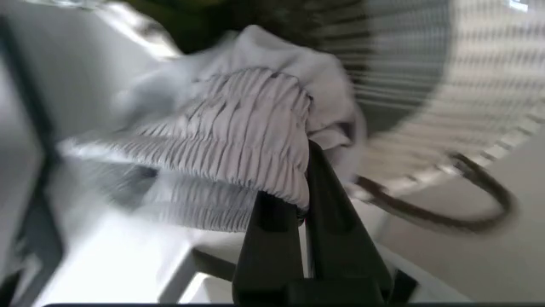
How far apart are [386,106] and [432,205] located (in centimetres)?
56.5

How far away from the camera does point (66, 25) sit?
1.534 feet

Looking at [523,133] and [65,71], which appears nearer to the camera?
[523,133]

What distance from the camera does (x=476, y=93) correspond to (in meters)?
0.41

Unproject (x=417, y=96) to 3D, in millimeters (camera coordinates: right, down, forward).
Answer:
(252, -95, 472)

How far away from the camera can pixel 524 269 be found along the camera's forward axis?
0.67 m

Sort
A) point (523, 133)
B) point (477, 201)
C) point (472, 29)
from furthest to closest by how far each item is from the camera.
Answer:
1. point (477, 201)
2. point (472, 29)
3. point (523, 133)

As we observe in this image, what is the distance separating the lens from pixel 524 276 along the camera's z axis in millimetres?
666

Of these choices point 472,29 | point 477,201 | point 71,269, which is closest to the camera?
point 472,29

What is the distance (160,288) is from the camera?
0.65 m

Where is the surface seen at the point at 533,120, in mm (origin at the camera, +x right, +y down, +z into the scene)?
(312, -37, 324)

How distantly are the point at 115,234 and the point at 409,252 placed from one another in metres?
0.85

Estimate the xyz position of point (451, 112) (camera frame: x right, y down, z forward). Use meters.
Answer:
(0.268, -0.059, 0.406)

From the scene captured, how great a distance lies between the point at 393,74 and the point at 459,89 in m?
0.12

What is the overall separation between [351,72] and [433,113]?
0.22m

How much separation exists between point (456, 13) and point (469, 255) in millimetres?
670

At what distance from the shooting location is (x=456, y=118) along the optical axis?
38.6 centimetres

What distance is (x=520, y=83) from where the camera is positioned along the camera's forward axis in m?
0.38

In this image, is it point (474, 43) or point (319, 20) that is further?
point (319, 20)

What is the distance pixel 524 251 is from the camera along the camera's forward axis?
686mm

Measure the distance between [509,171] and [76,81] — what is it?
3.557 feet

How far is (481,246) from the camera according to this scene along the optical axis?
2.468 feet

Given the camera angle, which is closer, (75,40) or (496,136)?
(496,136)
